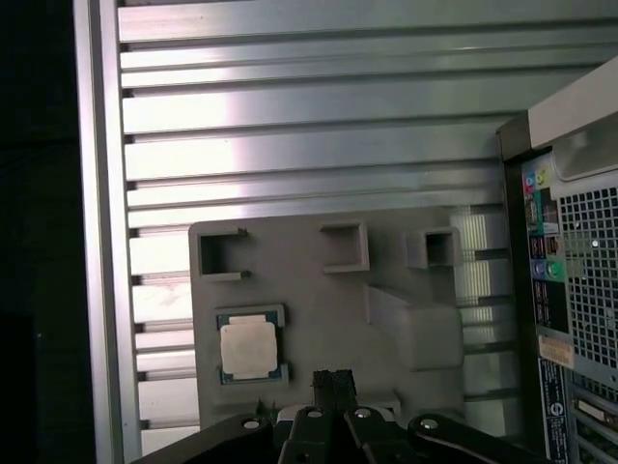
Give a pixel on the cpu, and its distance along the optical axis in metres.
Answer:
(249,346), 0.297 metres

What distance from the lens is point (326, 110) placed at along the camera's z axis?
327mm

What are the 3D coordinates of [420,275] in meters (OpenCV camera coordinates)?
(0.094, 0.032, 0.318)

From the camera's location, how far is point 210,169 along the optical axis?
322mm

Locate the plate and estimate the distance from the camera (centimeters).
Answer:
(309, 290), 31.5 centimeters

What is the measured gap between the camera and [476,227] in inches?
12.88

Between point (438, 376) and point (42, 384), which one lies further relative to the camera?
point (42, 384)

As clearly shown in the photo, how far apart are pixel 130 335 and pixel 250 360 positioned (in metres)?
0.10

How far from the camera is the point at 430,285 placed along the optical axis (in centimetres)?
31.9

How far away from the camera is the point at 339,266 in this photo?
0.938 feet

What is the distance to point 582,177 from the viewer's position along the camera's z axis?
24.7cm

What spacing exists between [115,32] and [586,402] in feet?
1.57

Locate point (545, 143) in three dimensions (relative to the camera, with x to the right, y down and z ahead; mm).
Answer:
(164, -65, 261)

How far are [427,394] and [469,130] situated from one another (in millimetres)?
227

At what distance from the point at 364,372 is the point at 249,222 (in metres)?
0.15

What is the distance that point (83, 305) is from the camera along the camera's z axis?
1121 mm

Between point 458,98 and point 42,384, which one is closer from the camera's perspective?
point 458,98

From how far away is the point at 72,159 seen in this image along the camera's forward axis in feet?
3.71

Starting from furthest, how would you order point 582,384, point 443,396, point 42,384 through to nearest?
point 42,384 > point 443,396 > point 582,384
